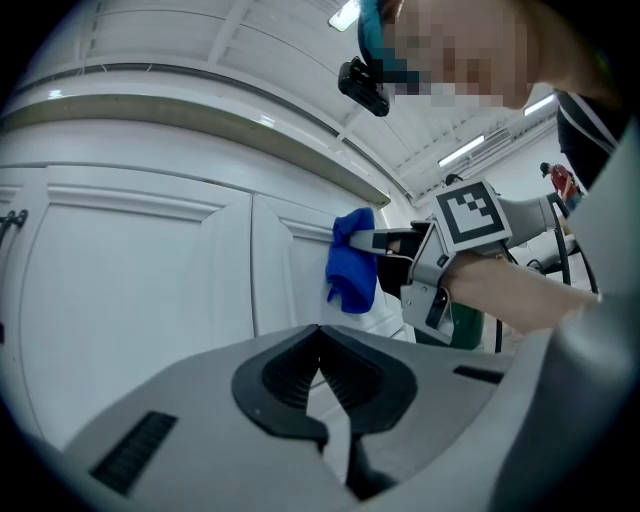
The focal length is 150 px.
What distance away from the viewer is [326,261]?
216mm

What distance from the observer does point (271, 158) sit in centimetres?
21.7

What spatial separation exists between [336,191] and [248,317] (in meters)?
0.273

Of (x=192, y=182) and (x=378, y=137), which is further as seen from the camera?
(x=378, y=137)

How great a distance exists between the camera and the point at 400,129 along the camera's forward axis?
197.3 centimetres

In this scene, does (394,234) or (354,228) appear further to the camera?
(354,228)

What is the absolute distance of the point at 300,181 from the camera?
0.783 ft

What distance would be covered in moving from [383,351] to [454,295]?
0.122 m

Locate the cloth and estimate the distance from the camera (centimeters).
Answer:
(350, 262), 19.6 centimeters

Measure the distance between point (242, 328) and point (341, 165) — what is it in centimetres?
30.3

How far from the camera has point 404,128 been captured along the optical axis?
6.384 ft

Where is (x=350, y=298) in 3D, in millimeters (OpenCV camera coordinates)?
(43, 60, 194)

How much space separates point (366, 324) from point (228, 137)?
0.358 meters

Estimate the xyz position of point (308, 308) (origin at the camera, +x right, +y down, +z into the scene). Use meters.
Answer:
(-0.012, 0.065, 0.172)

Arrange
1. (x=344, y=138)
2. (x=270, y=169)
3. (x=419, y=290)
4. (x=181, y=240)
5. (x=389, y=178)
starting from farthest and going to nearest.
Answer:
(x=389, y=178) > (x=344, y=138) > (x=270, y=169) > (x=419, y=290) > (x=181, y=240)

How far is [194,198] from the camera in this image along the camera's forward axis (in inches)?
5.00

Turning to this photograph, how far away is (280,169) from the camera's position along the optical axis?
0.220 metres

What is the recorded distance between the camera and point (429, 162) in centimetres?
243.7
